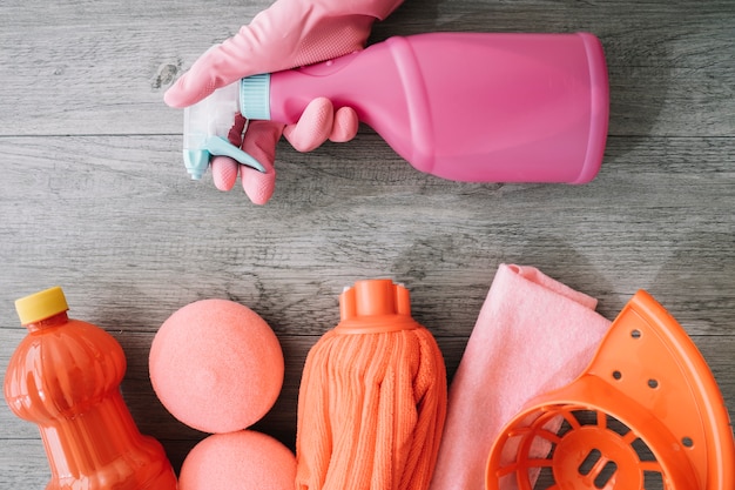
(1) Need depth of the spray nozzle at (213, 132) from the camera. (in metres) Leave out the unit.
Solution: 0.60
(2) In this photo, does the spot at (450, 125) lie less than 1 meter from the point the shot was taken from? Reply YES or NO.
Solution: YES
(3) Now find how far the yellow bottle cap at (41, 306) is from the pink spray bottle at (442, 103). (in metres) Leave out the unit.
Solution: 0.29
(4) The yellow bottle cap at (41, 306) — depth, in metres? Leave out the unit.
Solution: 0.59
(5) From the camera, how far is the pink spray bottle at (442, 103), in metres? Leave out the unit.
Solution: 0.58
